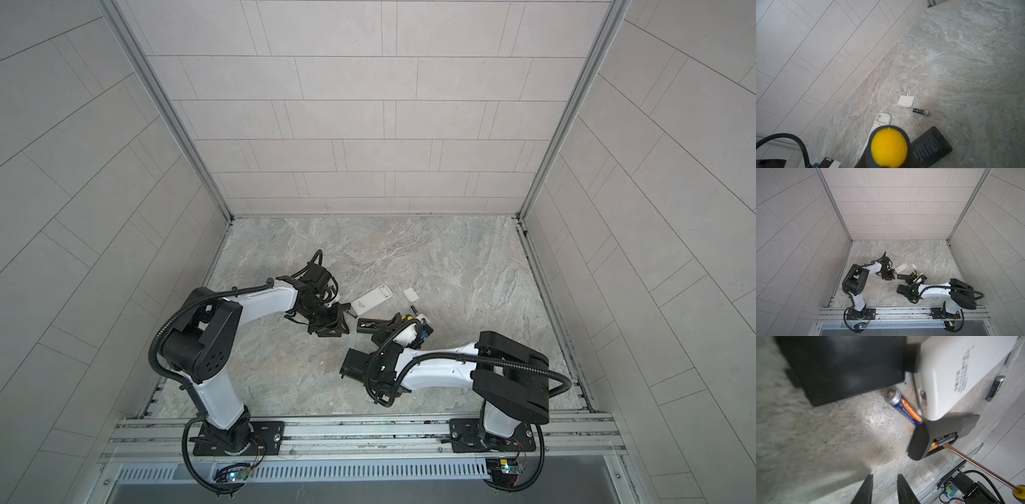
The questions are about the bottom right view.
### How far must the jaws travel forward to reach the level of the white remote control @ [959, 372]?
The white remote control @ [959, 372] is 0.3 in ahead.

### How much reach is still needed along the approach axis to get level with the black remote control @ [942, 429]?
1.0 in.

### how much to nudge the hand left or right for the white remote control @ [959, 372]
For the white remote control @ [959, 372]: 1.9 in right.

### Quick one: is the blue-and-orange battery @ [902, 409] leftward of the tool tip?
No

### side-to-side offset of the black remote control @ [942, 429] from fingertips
I'd say 2.4 in right.

